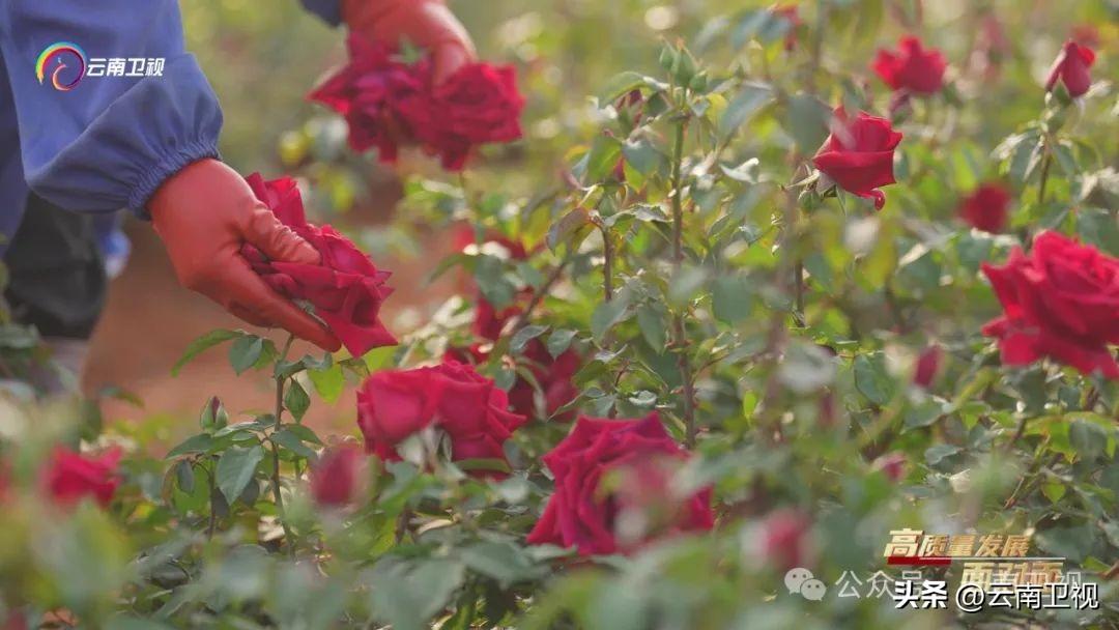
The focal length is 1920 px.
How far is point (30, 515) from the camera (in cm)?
100.0
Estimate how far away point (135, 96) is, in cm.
138.2
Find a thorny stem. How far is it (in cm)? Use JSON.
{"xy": [677, 264], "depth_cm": 137.7}
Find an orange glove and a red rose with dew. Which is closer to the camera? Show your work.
Orange glove: pixel (218, 241), depth ≈ 135.9 cm
Red rose with dew: pixel (617, 487), depth ≈ 112.8 cm
Comparison: 112.8 < 135.9
Answer: red rose with dew
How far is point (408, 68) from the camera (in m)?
1.77
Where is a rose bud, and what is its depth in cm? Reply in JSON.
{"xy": [859, 154], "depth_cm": 132.2}
